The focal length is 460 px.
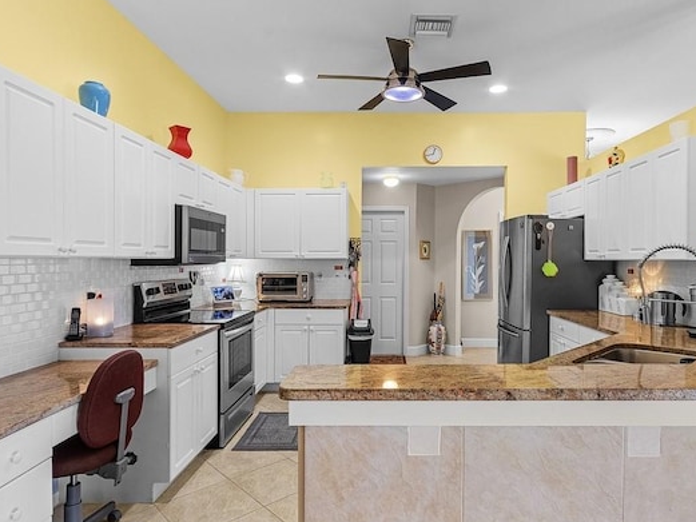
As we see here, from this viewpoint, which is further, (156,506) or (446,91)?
(446,91)

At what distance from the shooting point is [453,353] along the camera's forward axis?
657cm

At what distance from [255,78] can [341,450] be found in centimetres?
374

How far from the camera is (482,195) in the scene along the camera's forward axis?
6.81 m

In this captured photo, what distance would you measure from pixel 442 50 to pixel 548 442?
3.14m

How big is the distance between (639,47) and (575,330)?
2222 millimetres

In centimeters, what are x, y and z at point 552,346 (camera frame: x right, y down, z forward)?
(183, 76, 398)

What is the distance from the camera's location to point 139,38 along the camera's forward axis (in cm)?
344

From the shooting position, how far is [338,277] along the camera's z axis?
5.28 meters

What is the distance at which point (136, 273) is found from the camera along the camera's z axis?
348cm

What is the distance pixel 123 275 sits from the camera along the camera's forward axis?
3296 millimetres

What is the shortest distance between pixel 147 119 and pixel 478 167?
3.37 m

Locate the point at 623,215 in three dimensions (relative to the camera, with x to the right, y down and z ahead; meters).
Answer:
(2.17, -0.36, 3.49)

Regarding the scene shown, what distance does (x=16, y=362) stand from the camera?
230 centimetres

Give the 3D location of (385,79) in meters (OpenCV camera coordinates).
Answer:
(0.26, -1.26, 3.17)

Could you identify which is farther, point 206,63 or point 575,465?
point 206,63

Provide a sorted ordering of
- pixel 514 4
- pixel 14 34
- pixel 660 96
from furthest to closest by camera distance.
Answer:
pixel 660 96
pixel 514 4
pixel 14 34

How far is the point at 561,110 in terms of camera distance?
4.81 metres

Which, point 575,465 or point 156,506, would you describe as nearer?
point 575,465

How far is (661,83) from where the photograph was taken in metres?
3.98

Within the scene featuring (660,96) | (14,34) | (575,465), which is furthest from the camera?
(660,96)

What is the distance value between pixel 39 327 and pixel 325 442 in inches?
76.6

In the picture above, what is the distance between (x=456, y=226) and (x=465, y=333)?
5.53ft
